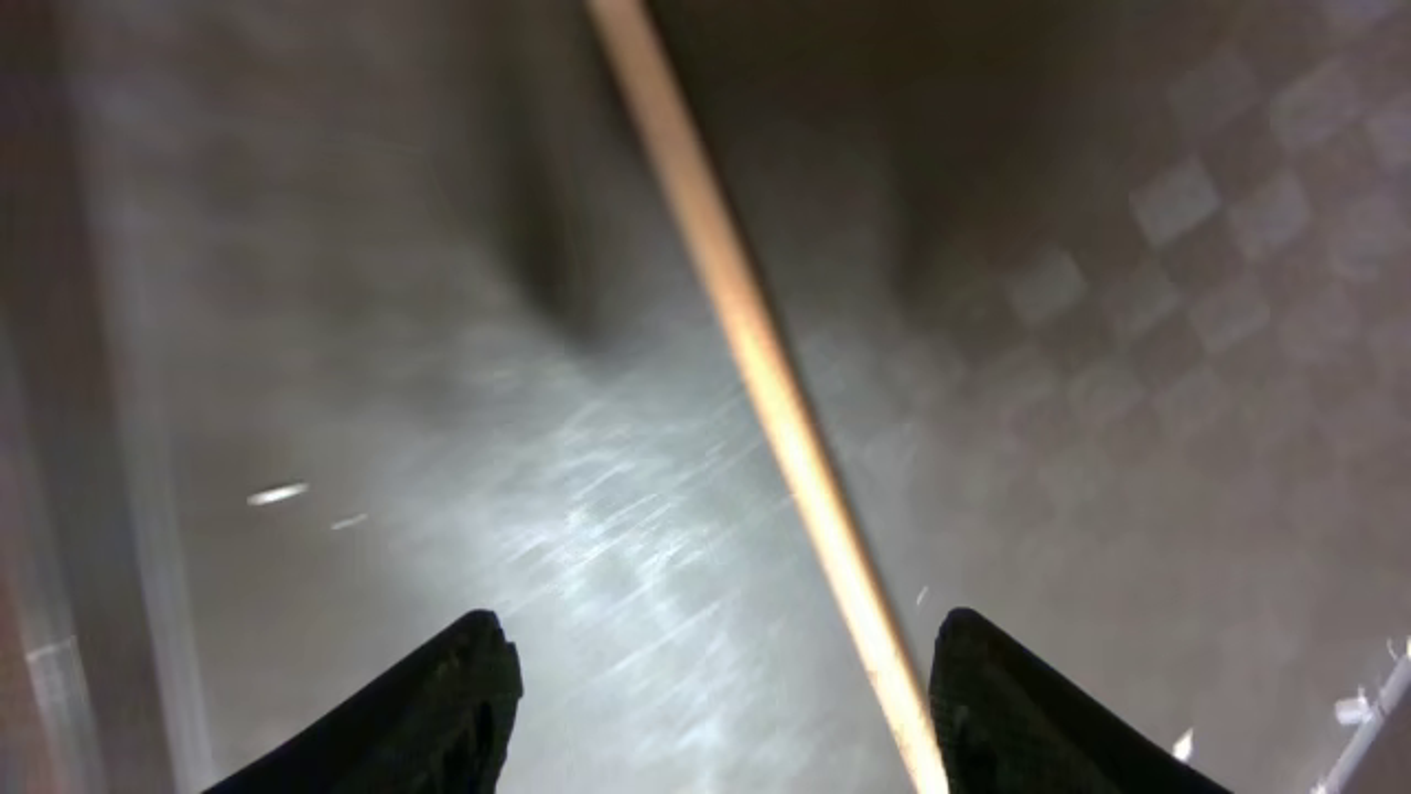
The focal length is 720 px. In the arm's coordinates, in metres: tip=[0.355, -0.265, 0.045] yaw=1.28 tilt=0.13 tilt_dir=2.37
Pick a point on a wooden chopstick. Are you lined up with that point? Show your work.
Wooden chopstick: at (750, 356)
Going straight down, the gripper lands at: (693, 490)
Error right in the image ≈ 0.011 m
Error up in the image ≈ 0.027 m
Image right, in the arm's axes = (cos(yaw), sin(yaw)) = (cos(1.28), sin(1.28)) = (0.287, 0.958)
Image up, in the arm's axes = (-sin(yaw), cos(yaw)) = (-0.958, 0.287)
Move = error right · image right + error up · image up = 0.011 · (0.287, 0.958) + 0.027 · (-0.958, 0.287) = (-0.023, 0.018) m
Target = tip + move = (0.355, -0.265) + (-0.023, 0.018) = (0.332, -0.247) m
Length of the move = √((-0.023)² + 0.018²) = 0.029 m
Lined up (within 0.02 m)? 0.029 ≥ 0.02, so no
